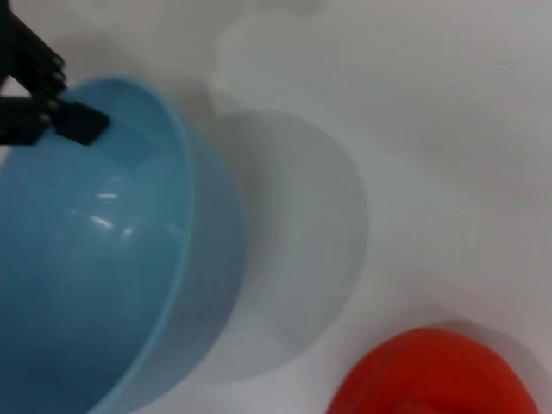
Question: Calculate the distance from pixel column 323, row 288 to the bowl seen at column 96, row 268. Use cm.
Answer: 12.9 centimeters

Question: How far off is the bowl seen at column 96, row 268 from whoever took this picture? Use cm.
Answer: 29.5 centimeters

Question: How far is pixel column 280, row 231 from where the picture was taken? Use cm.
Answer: 28.3 centimeters

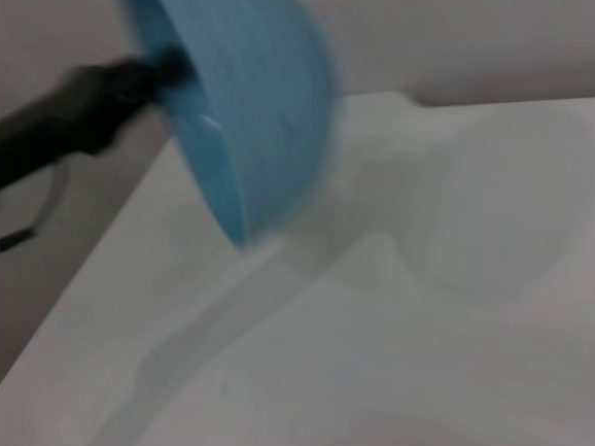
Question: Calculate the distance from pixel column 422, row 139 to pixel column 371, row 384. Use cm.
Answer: 21.9 centimeters

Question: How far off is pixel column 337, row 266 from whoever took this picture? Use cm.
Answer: 49.8 centimeters

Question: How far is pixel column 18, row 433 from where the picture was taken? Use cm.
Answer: 66.6 centimeters

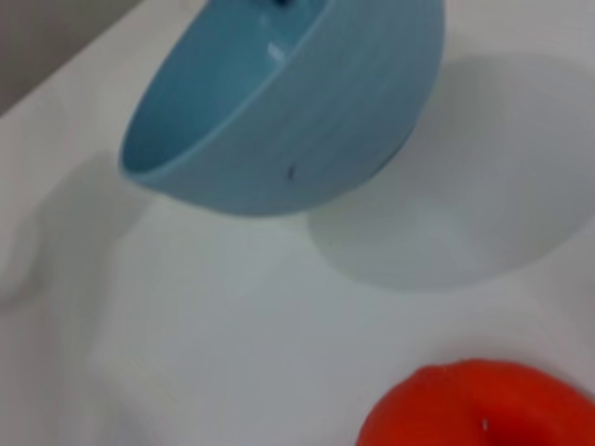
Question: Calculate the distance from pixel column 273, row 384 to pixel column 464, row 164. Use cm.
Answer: 14.0 centimeters

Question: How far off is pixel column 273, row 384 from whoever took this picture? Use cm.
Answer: 25.8 centimeters

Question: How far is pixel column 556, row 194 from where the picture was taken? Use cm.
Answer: 24.6 centimeters

